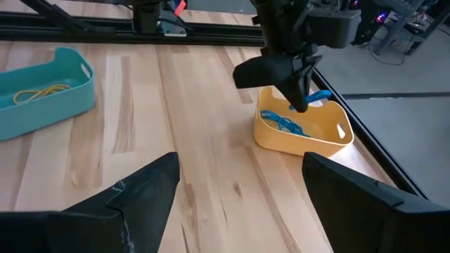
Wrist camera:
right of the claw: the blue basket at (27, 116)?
no
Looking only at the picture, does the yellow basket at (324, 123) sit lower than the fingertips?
No.
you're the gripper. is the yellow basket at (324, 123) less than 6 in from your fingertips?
no
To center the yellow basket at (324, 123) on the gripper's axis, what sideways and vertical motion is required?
17.3 cm right and 8.9 cm down.
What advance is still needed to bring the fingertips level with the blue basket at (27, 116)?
17.5 cm forward.
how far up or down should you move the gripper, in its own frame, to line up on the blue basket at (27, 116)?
3.5 cm down.
